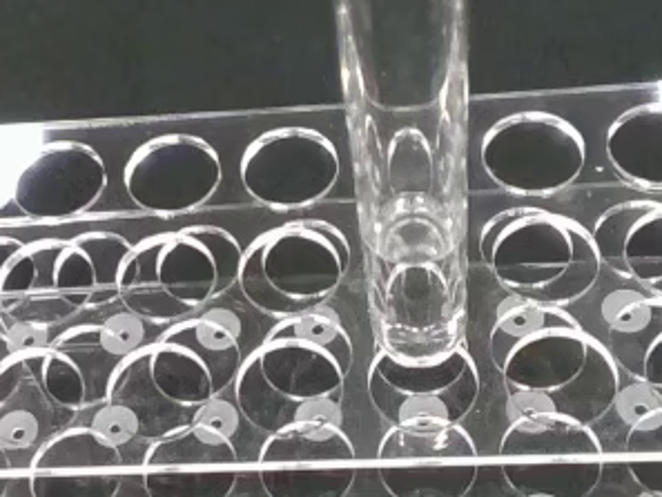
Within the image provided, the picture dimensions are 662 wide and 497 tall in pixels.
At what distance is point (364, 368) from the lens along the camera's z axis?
0.30 metres

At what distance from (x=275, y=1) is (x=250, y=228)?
12.8 centimetres

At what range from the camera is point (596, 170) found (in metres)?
0.27

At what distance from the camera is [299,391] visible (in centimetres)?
31.4

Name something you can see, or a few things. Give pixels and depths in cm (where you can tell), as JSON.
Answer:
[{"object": "clear test tube", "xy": [402, 128]}, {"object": "rack", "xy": [393, 393], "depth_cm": 29.7}]

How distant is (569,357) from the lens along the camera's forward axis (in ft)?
1.03

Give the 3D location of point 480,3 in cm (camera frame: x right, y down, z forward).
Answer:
(4.1, -6.9, 38.4)

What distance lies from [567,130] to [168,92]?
136mm

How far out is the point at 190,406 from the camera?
1.012 ft

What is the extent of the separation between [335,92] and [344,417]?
10.9 cm

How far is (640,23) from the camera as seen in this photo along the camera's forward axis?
0.38 m

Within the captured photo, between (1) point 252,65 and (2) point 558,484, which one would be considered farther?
(1) point 252,65

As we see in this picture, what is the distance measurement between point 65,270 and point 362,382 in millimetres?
83

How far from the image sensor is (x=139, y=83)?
0.38 metres

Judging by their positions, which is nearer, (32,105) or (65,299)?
(65,299)

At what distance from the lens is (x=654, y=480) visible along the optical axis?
0.30 meters

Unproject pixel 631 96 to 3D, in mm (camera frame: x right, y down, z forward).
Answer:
(60, -30, 278)

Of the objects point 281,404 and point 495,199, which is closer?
point 495,199
